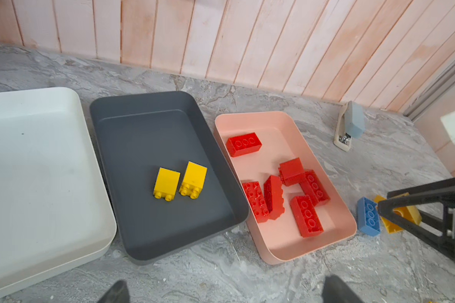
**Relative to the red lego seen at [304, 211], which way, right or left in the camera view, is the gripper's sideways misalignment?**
left

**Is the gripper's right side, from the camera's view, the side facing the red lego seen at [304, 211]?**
yes

